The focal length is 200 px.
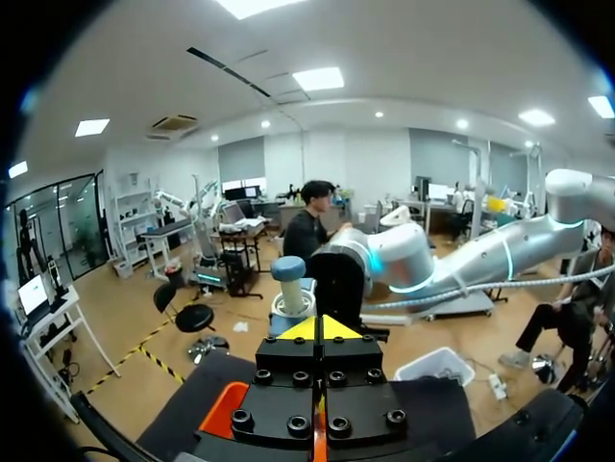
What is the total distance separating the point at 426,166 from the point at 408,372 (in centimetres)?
469.0

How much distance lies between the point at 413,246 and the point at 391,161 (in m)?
4.73

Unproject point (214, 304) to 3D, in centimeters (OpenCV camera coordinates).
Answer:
(-113.1, 70.1, 197.2)

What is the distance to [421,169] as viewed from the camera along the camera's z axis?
4.28 metres

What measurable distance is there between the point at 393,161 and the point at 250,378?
4931mm

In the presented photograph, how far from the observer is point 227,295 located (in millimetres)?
2155

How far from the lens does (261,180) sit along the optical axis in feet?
17.16

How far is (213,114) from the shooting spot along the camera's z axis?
2.77 meters

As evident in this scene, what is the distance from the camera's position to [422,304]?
32.1cm

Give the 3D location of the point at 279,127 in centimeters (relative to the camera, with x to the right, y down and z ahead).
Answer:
(-88.8, -262.8, 415.7)

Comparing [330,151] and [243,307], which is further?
[330,151]

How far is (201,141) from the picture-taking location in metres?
4.07

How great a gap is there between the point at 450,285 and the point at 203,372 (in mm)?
614

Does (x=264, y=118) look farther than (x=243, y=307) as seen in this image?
Yes

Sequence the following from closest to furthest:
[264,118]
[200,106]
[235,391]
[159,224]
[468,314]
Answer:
[235,391], [468,314], [200,106], [264,118], [159,224]

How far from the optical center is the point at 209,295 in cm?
212.6

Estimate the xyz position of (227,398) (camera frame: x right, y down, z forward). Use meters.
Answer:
(-0.173, 0.302, 0.275)

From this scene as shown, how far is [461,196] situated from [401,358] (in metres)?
3.71

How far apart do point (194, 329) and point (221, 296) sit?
1.06 m

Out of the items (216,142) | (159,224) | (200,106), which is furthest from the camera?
(216,142)

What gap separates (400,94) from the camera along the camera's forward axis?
2439 mm

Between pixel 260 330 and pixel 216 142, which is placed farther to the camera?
pixel 216 142

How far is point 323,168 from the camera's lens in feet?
15.43
